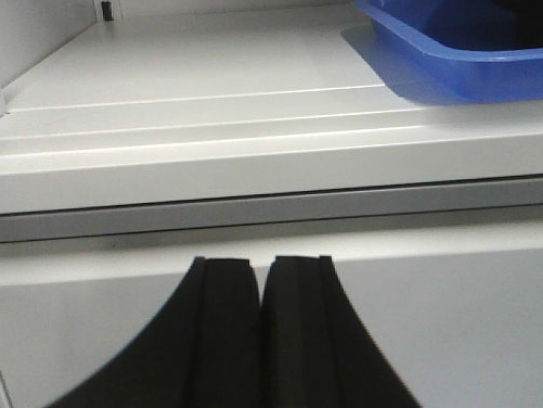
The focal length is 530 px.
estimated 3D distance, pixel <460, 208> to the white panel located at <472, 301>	54 mm
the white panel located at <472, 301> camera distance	305 mm
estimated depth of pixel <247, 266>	108 mm
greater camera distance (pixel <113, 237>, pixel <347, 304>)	Pixel <113, 237>
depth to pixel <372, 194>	282 mm
